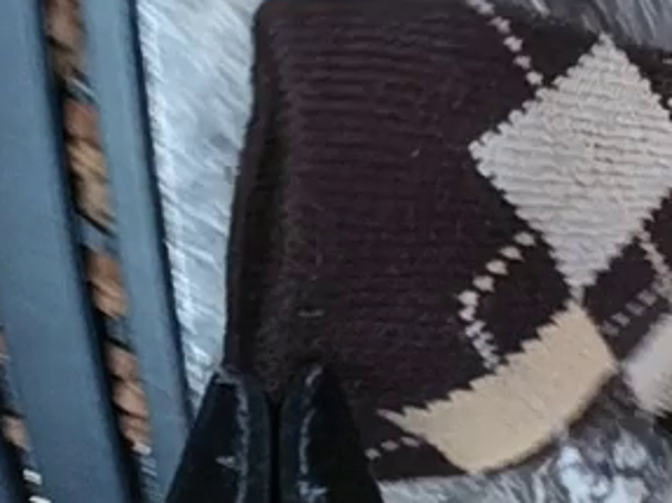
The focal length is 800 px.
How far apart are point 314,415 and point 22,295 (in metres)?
0.108

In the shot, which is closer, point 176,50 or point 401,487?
point 176,50

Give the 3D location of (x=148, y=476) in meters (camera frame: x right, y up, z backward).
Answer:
(-0.042, -0.053, -0.177)

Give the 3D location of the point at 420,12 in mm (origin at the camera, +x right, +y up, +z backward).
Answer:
(14, 38, -124)

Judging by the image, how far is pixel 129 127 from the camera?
5.73 inches

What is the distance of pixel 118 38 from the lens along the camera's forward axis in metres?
0.139

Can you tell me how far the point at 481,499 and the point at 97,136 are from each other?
0.383 ft

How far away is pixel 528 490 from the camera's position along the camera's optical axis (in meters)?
0.179

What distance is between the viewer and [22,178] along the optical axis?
15.0 cm

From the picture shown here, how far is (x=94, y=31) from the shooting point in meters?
0.139

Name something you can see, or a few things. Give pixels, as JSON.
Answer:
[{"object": "brown argyle sock", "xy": [593, 246]}]

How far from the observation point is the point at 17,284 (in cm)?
15.8

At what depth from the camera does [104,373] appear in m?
0.167

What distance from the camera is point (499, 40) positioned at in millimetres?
125

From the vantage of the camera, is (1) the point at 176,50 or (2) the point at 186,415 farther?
(2) the point at 186,415

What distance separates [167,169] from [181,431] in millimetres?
60

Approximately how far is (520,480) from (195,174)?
0.101 meters
